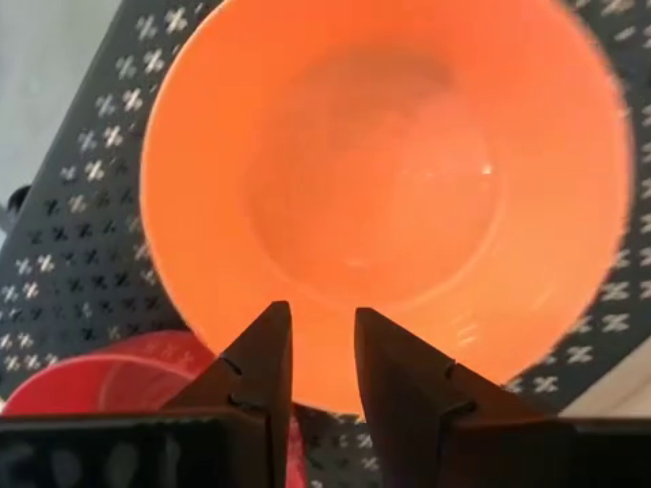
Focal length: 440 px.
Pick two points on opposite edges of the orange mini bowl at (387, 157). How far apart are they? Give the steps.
Physical size ≈ 12.6 cm
Edges: (141, 206), (627, 206)
Size in pixels = 627 - 141 = 486 px
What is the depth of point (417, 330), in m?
0.150
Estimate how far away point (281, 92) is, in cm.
14.1
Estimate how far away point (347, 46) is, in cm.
13.5
